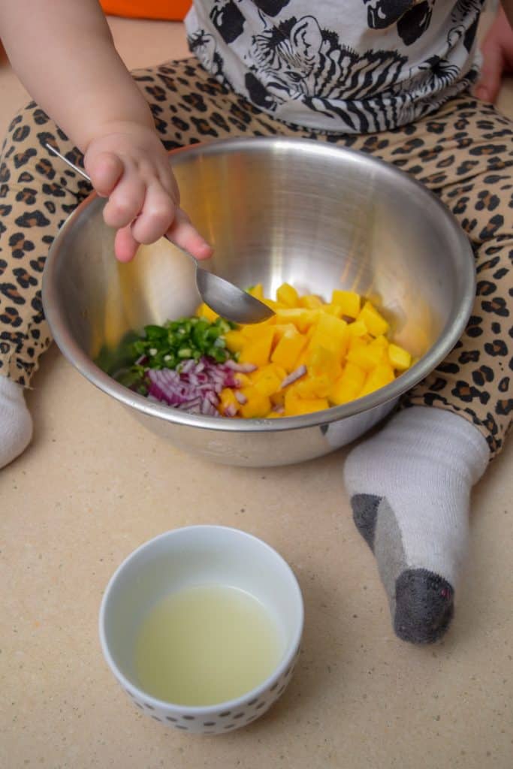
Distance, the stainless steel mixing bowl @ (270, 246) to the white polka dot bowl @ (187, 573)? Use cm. approx 26.8 cm
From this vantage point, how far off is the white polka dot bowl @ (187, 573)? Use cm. I'd estimate 61.6 cm.
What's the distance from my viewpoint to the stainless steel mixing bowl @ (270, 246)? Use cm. Roughly 79.9 cm.
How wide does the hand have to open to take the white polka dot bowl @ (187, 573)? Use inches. The white polka dot bowl @ (187, 573): about 4.1 in.
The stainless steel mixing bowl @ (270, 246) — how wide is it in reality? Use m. I'd say 0.270 m.
